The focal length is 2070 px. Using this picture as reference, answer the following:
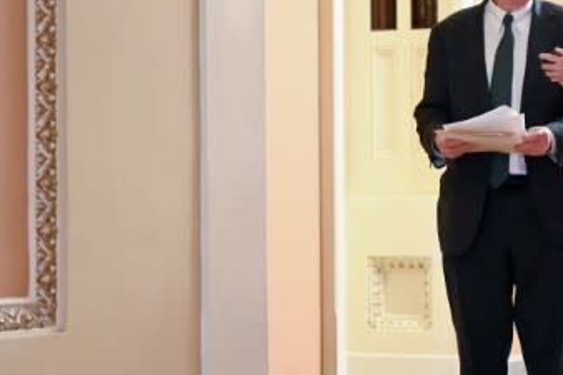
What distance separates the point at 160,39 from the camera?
4302mm

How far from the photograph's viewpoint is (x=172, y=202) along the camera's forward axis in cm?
433

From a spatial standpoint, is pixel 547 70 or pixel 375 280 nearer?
pixel 547 70

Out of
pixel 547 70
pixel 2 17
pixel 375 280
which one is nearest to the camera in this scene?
pixel 2 17

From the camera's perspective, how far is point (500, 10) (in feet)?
17.3

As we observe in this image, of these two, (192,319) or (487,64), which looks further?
(487,64)

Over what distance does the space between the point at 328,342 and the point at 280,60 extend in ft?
3.41

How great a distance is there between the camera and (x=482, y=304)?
522 cm

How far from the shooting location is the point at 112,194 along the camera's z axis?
164 inches

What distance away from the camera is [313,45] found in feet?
24.9

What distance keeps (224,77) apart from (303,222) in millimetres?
3017

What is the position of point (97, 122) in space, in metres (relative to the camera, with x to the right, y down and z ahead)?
(-0.37, -0.13, 4.11)

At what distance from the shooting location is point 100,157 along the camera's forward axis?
162 inches

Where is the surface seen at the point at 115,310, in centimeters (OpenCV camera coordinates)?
(-33, 25, 416)

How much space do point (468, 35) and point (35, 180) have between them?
169 centimetres

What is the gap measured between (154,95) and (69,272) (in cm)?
46

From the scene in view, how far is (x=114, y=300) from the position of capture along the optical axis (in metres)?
4.16

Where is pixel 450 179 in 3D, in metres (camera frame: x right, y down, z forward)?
(0.43, -0.02, 5.27)

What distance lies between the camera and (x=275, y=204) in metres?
7.26

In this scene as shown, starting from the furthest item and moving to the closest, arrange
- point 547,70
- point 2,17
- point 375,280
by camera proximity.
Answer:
point 375,280
point 547,70
point 2,17

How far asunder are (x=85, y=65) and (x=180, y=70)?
33 cm

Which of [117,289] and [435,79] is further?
[435,79]

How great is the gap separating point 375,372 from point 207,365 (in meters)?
4.15
